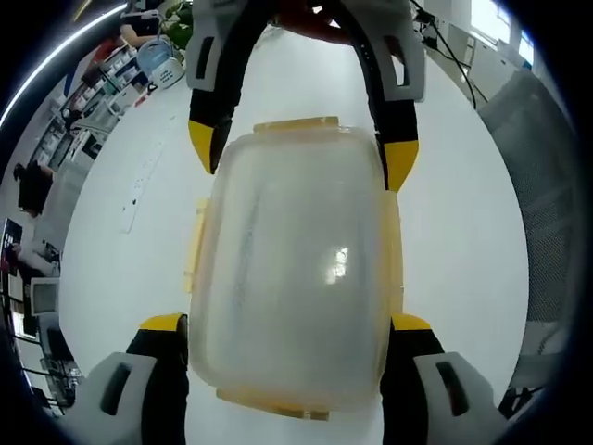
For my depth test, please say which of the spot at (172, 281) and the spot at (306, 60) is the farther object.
the spot at (306, 60)
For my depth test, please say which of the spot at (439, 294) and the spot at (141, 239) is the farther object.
the spot at (141, 239)
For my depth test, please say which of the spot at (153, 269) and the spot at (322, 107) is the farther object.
the spot at (322, 107)
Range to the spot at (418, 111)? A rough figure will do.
200 millimetres
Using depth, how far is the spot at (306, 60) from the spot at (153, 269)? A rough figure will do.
454 millimetres
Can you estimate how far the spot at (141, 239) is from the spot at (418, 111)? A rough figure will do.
434 millimetres
